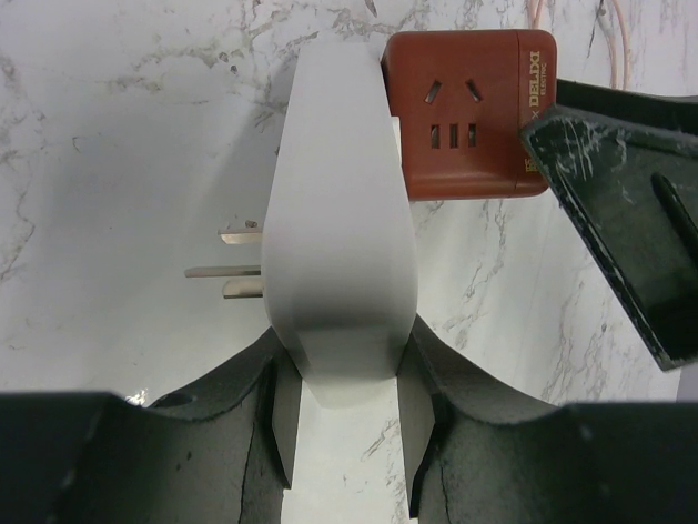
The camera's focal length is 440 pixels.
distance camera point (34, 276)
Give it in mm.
133 mm
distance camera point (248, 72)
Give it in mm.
172 mm
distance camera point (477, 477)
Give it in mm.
54 mm
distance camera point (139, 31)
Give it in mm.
146 mm
